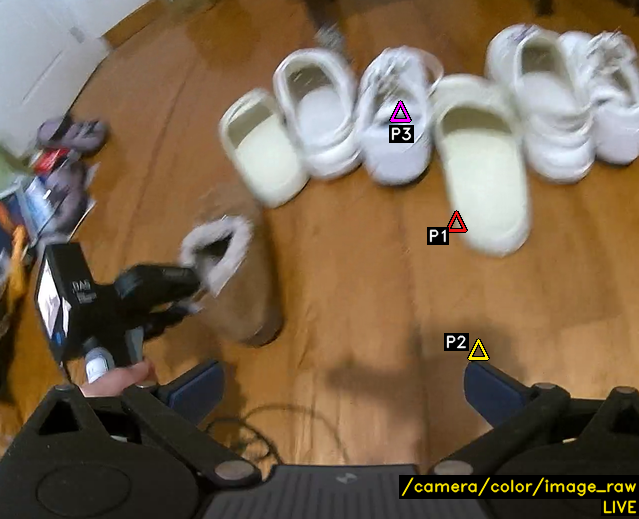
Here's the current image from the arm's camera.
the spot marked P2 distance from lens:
12.5 inches
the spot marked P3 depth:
15.6 inches
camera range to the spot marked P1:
14.6 inches
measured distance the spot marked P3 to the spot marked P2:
10.8 inches
